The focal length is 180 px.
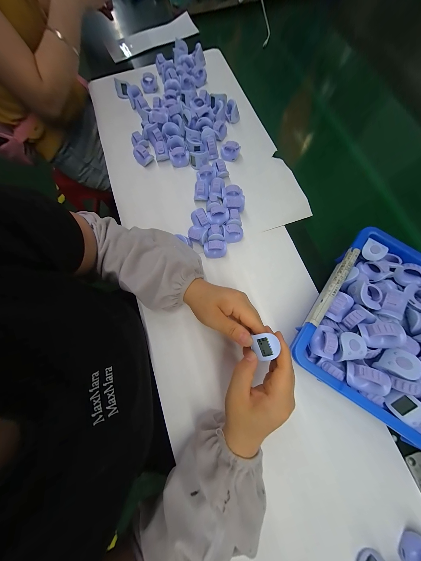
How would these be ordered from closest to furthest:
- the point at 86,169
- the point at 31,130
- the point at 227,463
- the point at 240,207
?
the point at 227,463
the point at 240,207
the point at 31,130
the point at 86,169

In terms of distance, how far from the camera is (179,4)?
1.627ft

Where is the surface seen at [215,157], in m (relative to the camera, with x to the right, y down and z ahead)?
(0.010, -0.268, 0.385)

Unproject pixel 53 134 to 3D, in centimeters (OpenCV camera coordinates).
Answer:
(-44.5, -41.2, 50.0)

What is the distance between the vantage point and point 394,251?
276 mm

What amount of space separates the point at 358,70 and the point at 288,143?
0.487 meters

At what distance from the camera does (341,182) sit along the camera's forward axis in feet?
5.909

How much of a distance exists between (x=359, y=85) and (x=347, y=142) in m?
0.418

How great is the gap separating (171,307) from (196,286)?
0.199 ft

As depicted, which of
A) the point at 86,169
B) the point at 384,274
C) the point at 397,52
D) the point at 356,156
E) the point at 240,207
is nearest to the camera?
the point at 384,274

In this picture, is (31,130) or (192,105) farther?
(31,130)

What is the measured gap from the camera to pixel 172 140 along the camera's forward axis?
0.374m

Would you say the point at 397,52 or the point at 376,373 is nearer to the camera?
the point at 376,373

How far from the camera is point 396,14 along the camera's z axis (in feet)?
2.873

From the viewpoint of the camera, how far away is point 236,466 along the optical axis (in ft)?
0.617

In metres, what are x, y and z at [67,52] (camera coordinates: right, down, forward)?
(-0.341, -0.544, 0.422)

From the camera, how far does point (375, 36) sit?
94.2 cm

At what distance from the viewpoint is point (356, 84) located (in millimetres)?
1145

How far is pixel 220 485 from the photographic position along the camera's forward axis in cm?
17.9

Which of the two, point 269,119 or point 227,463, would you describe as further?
point 269,119

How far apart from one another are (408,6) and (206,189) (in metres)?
1.583

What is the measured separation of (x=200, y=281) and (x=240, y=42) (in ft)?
3.073

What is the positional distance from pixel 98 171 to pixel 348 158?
207.7 cm
